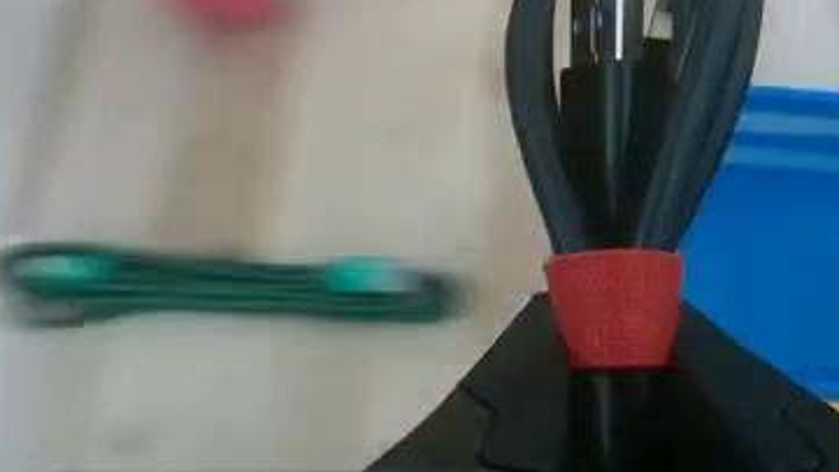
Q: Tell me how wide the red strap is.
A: 1.4 cm
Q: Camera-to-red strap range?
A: 8.4 cm
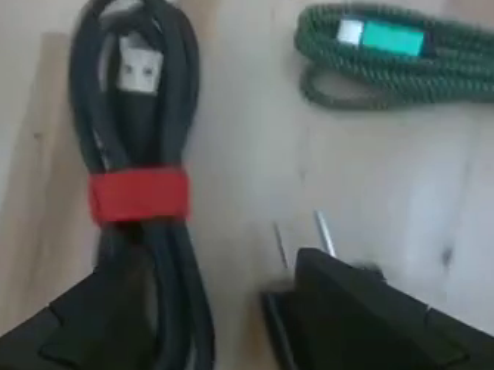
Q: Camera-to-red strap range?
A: 12.9 cm
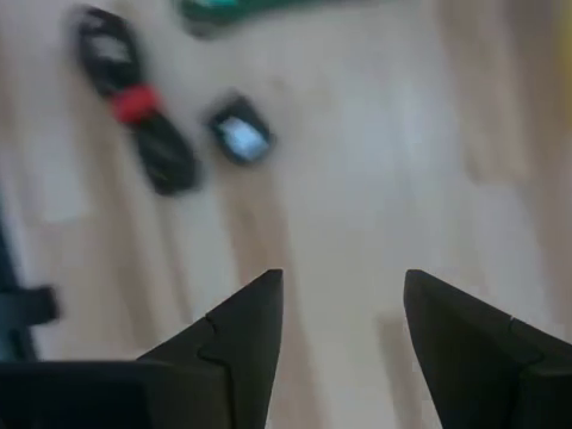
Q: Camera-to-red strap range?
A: 23.4 cm
